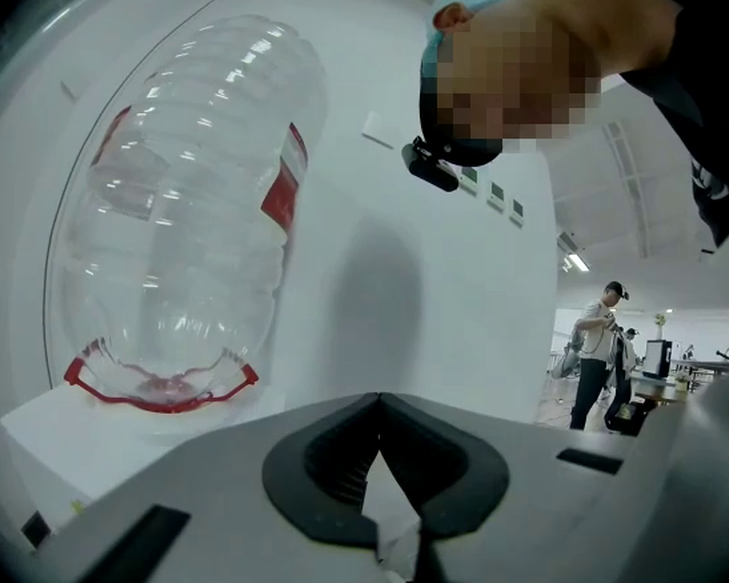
In this photo, does the surface at 539,399 lie less than 400 mm from the point the shot was taken from?
[A] No [B] Yes
A
Is the surface at 313,396 nearer to the point the photo was taken from than the surface at 479,278?
[A] No [B] Yes
B
Measure the surface at 503,304 to the surface at 512,355, straight line.
[A] 184 mm [B] 93 mm
A
ok so the surface at 335,170 and the surface at 503,304, which one is further away from the camera in this shot
[A] the surface at 503,304 [B] the surface at 335,170
A
Which lies at the greater depth: the surface at 328,266 or the surface at 512,355?
[A] the surface at 512,355 [B] the surface at 328,266
A
Estimate the true distance between the surface at 328,266 and the surface at 313,396.
[A] 255 mm [B] 458 mm
A
